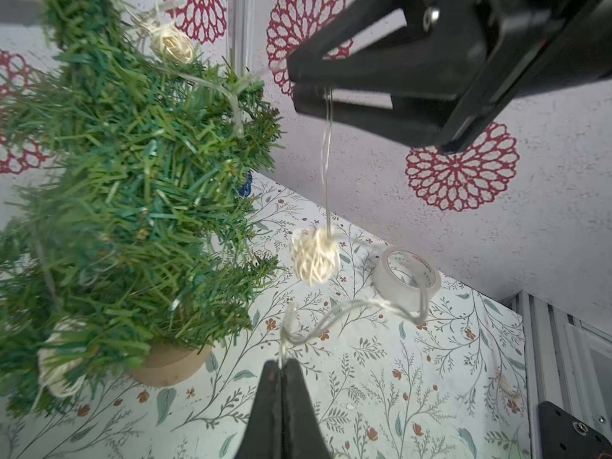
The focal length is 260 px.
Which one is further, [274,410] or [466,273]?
[466,273]

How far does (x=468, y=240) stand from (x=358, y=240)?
215mm

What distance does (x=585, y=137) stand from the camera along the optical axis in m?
0.391

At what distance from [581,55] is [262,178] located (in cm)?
57.9

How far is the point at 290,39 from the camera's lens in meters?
0.553

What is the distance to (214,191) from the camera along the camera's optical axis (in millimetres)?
146

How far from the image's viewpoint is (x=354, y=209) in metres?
0.645

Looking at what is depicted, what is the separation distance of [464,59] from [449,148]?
49 mm

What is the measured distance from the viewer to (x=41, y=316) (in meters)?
0.153

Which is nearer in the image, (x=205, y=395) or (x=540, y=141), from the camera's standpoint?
(x=205, y=395)

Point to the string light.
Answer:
[358,303]

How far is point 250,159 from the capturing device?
0.548ft

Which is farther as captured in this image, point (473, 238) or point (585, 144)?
point (473, 238)

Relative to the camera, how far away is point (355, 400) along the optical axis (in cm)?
31.4

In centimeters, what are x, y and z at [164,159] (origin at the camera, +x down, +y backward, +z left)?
(-3.6, -13.4, 7.7)

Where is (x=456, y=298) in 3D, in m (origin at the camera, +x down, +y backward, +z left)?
(0.112, -0.471, -0.262)

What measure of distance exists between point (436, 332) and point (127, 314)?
41.6cm

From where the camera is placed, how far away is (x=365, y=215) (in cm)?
63.4
